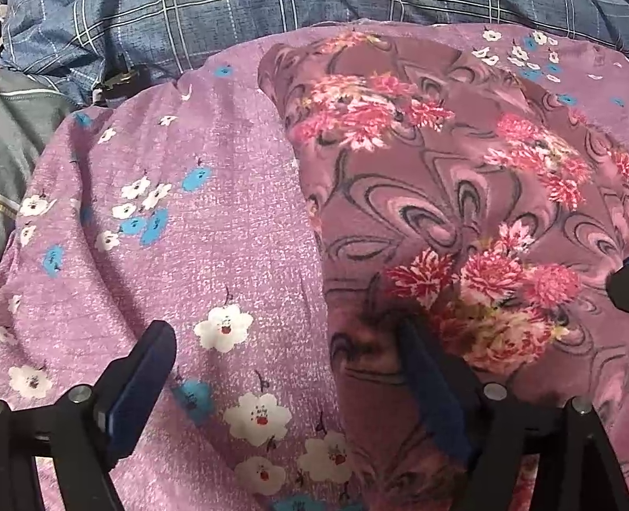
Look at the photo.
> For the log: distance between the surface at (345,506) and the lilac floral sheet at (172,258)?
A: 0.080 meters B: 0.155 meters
B
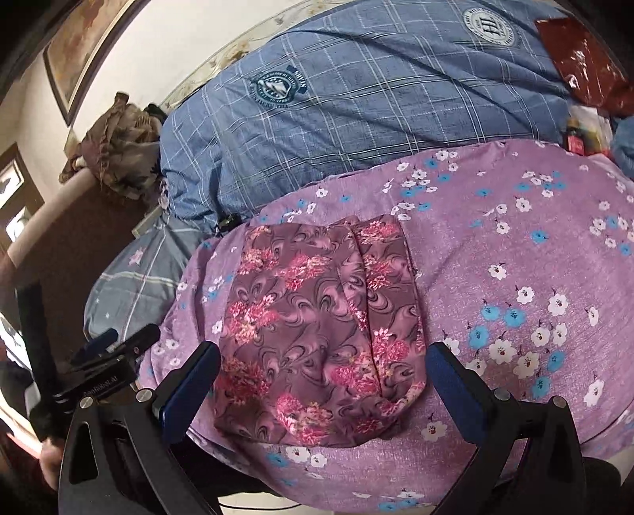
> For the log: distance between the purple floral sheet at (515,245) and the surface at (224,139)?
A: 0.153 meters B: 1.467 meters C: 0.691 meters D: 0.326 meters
C
